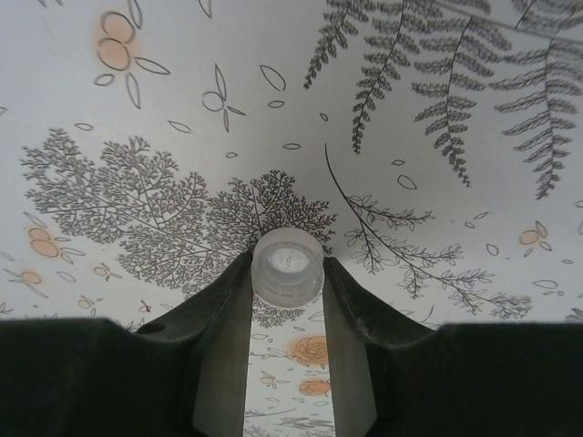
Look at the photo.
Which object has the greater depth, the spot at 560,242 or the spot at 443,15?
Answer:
the spot at 560,242
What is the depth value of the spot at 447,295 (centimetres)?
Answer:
approximately 16.5cm
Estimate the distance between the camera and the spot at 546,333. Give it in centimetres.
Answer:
approximately 3.4cm
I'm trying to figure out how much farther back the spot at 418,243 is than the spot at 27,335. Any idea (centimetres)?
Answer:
approximately 11.3cm
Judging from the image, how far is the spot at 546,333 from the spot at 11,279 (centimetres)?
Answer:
approximately 20.9cm
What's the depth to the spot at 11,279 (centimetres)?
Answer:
approximately 16.9cm
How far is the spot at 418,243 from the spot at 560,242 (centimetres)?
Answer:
approximately 5.7cm
